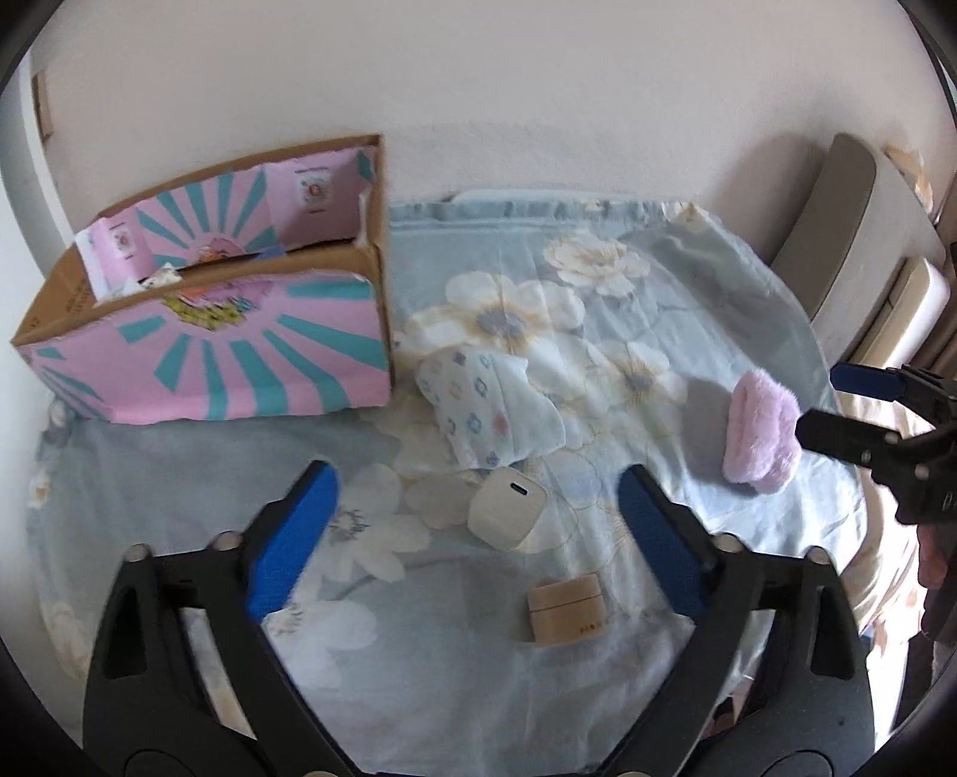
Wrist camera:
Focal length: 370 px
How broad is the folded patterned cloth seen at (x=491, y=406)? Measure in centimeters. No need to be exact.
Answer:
approx. 5 cm
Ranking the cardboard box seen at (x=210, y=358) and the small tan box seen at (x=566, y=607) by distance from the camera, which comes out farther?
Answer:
the cardboard box
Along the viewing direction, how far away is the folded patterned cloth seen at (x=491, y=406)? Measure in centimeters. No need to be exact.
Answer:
approx. 18 cm
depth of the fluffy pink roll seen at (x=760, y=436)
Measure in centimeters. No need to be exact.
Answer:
approx. 18 cm
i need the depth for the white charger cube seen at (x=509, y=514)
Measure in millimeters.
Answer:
approx. 152 mm
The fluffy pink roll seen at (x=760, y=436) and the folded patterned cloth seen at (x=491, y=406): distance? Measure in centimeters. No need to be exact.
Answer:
approx. 17 cm
